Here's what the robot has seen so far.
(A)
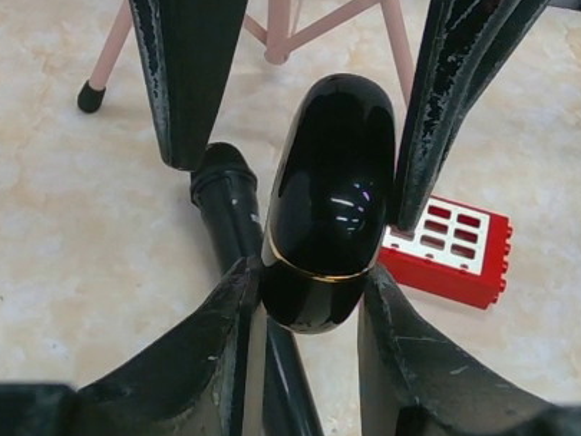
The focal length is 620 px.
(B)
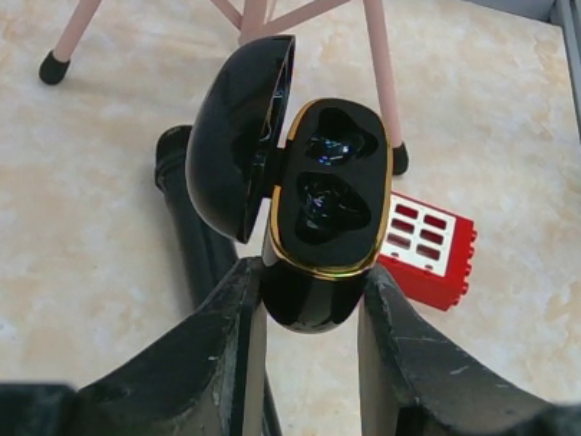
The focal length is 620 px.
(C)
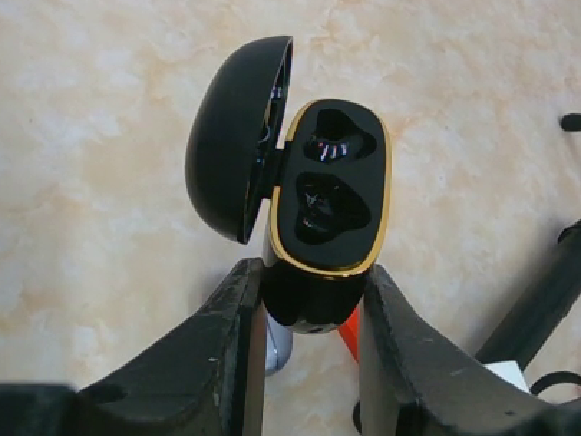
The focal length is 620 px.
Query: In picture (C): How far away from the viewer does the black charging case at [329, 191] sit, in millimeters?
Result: 125 millimeters
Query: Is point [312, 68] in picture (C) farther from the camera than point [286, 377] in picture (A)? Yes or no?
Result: Yes
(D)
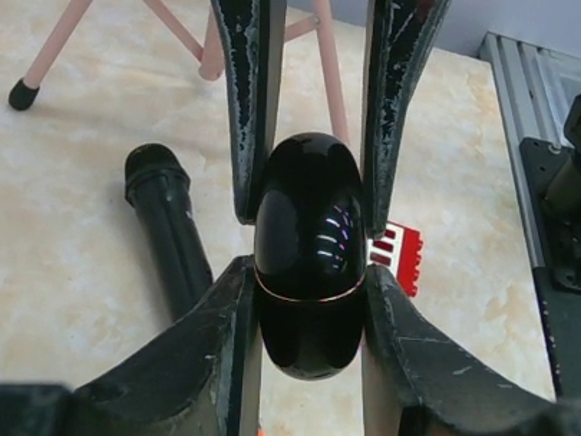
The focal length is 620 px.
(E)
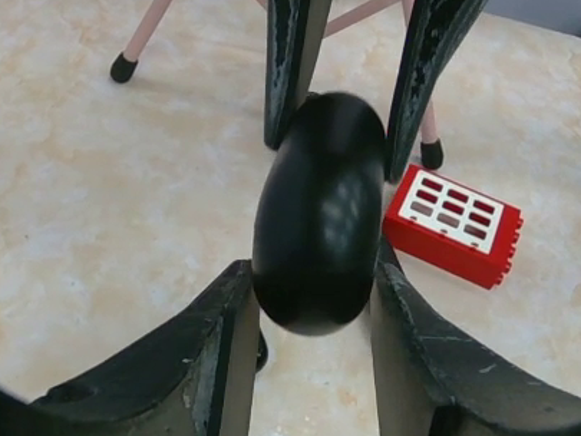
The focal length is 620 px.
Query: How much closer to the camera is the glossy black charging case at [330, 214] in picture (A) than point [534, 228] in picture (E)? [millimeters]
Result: 408 millimeters
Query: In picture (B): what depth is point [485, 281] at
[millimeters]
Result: 466 millimeters
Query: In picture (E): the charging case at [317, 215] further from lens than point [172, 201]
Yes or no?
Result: No
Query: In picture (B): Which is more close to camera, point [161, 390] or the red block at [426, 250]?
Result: Point [161, 390]
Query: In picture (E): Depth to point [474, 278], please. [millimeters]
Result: 475 millimeters
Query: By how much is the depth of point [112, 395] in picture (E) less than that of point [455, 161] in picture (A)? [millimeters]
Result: 456 millimeters
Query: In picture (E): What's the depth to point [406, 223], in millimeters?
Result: 467 millimeters
